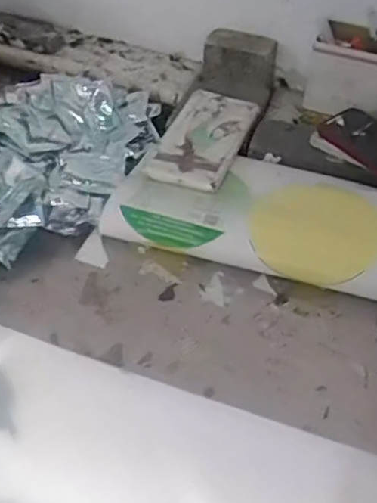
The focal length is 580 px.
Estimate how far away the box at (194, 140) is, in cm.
79.6
